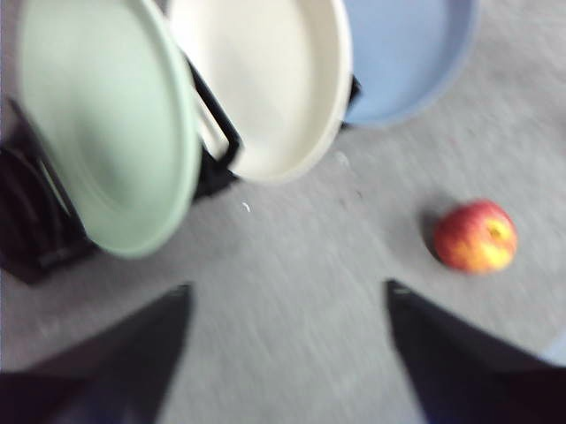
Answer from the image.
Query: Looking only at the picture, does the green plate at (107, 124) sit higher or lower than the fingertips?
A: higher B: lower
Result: A
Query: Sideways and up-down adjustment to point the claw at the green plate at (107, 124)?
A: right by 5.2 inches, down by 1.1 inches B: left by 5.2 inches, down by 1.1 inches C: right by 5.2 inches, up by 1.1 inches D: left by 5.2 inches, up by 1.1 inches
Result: D
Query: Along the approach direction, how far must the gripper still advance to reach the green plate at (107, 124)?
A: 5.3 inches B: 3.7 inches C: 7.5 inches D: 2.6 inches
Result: C
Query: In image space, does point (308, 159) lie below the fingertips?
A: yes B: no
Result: B
